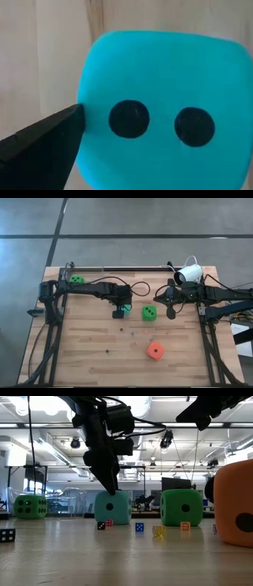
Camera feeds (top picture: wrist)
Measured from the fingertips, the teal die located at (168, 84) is 1.3cm away.
